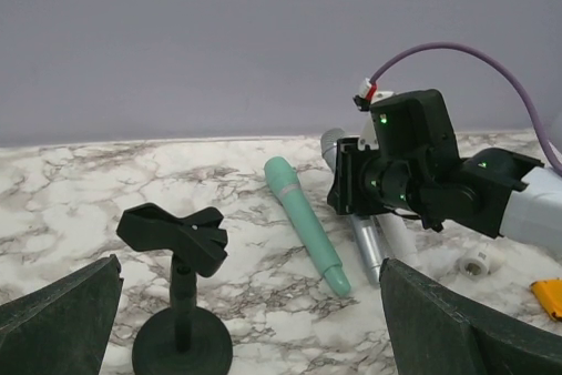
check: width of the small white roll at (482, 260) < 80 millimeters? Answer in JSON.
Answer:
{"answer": true}
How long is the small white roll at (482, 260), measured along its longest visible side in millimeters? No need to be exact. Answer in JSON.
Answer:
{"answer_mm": 63}
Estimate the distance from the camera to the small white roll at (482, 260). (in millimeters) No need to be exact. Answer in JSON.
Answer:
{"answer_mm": 596}
